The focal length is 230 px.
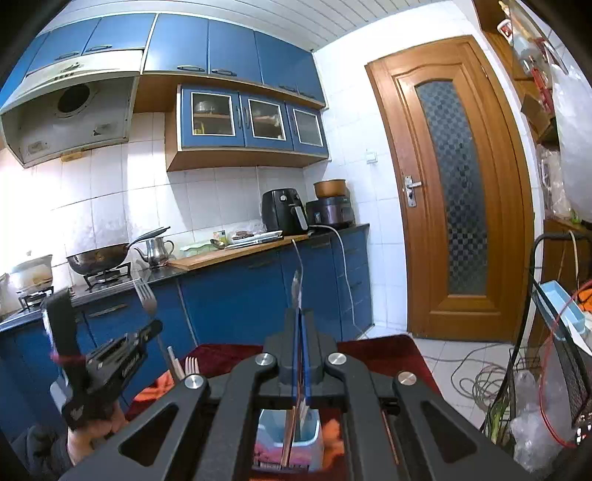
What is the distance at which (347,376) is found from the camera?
6.9 centimetres

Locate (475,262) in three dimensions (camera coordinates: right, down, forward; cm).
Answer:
(101.1, 3.4, 99.5)

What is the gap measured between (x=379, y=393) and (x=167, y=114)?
60.02 inches

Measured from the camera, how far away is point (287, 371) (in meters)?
0.07

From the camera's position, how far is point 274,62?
1103 millimetres

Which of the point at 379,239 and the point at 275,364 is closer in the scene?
the point at 275,364

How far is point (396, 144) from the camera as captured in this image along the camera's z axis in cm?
112.3

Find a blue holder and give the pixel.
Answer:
(309, 429)

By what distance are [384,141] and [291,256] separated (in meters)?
0.97

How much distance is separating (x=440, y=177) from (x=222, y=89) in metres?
1.31

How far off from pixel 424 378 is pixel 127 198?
1.41 m

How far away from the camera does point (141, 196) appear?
1002mm

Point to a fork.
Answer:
(146, 296)

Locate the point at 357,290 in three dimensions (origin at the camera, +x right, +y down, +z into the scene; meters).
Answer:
(0.411, 0.228, 1.480)

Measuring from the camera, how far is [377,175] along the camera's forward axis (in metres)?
1.36

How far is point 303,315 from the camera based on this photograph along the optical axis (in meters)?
0.11

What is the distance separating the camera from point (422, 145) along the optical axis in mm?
1027

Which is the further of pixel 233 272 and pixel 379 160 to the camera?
pixel 379 160

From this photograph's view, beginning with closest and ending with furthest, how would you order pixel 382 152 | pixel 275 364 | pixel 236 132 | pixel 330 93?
pixel 275 364 < pixel 236 132 < pixel 382 152 < pixel 330 93
